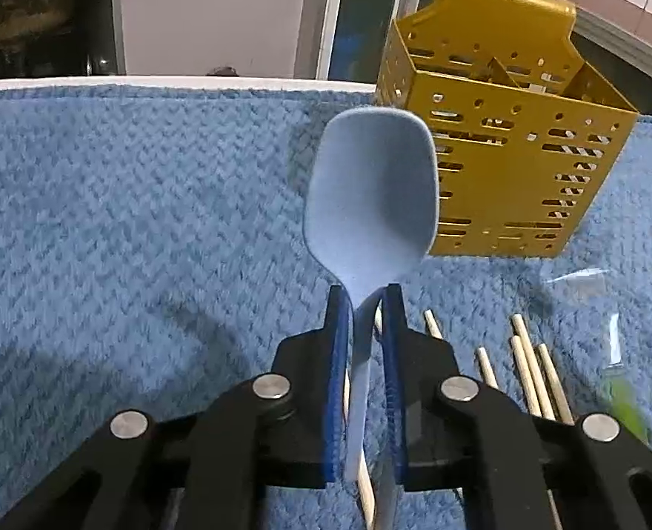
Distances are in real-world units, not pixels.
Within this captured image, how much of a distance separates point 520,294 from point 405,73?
16.7 centimetres

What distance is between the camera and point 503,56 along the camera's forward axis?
26.7cm

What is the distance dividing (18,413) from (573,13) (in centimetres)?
41.5

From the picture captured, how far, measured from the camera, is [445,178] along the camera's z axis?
0.825 feet

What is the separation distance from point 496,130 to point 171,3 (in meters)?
0.960

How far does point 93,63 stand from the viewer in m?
1.067

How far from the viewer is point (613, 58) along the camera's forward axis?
87.9cm

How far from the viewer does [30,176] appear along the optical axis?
0.959 feet

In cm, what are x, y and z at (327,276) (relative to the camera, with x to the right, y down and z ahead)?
(0.1, 0.7, 28.0)

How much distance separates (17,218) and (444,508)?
1.032 feet

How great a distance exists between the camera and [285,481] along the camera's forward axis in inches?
2.70

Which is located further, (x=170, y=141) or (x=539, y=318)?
(x=170, y=141)

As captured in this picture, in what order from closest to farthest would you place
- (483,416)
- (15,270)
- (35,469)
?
(483,416)
(35,469)
(15,270)

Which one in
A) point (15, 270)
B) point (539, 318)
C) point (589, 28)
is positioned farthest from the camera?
point (589, 28)

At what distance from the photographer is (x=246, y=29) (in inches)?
43.05

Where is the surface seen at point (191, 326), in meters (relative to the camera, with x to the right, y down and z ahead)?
(-0.074, 0.035, 0.245)

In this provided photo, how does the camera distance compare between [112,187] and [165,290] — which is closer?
[165,290]

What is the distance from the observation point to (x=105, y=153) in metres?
0.320

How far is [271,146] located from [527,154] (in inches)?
7.79

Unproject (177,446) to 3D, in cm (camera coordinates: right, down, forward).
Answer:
(-2.5, 3.1, 7.0)

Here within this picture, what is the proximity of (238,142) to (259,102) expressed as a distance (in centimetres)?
6.2

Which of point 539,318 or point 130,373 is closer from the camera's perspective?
point 130,373

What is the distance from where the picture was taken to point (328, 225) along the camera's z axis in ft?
0.404
